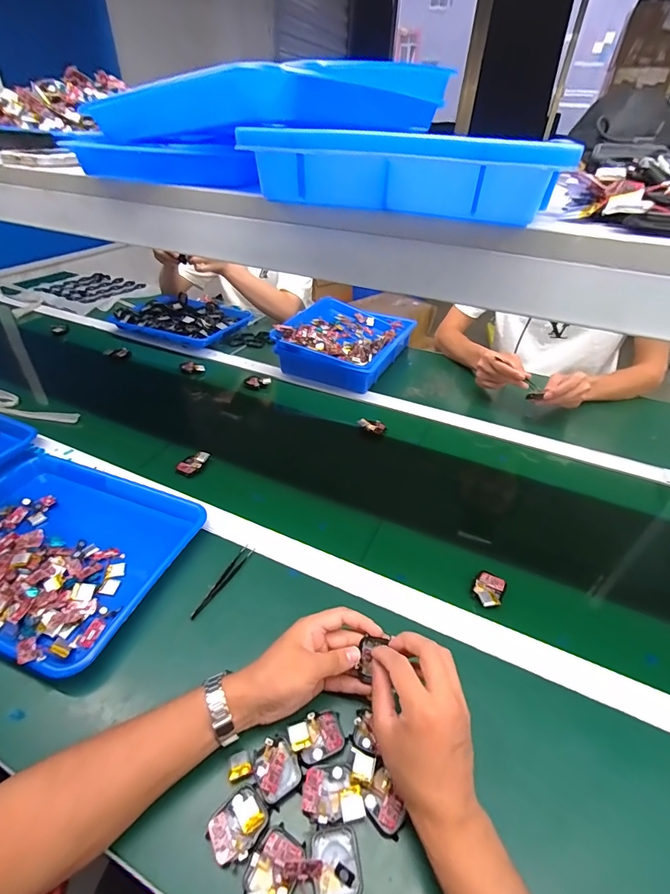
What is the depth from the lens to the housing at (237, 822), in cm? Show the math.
Opposite edges: (263, 803), (213, 853)
True span across the view ~ 5.9 cm
Span in the image = sqrt((263 - 213)**2 + (853 - 803)**2) = 71 px
Focal length ~ 400 px
Distance = focal length * true span / span in the image = 400 * 5.9 / 71 = 33.2 cm
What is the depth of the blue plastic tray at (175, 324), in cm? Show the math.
Opposite edges: (120, 307), (237, 331)
True span across the view ~ 34.0 cm
Span in the image = sqrt((237 - 120)**2 + (331 - 307)**2) = 119 px
Distance = focal length * true span / span in the image = 400 * 34.0 / 119 = 114.3 cm
